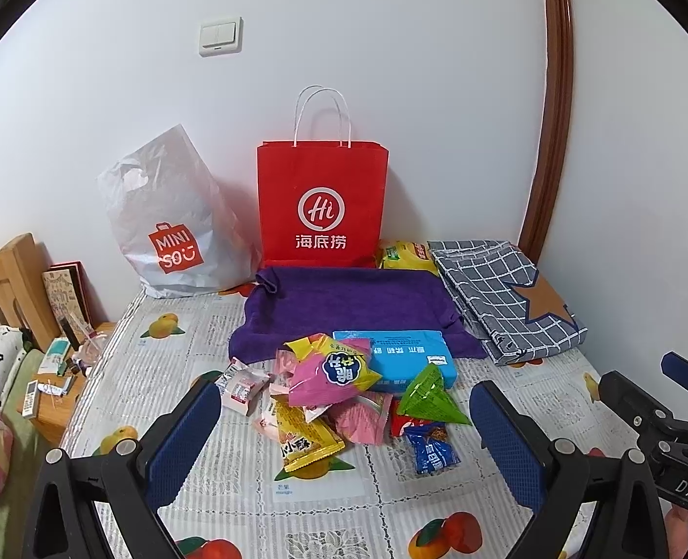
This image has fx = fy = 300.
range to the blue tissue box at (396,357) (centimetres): 35.7
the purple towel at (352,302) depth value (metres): 0.549
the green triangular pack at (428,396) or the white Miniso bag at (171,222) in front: green triangular pack
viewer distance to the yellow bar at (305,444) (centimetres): 27.4
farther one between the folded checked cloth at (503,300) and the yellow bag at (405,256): yellow bag
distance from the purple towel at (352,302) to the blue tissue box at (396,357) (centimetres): 20.5
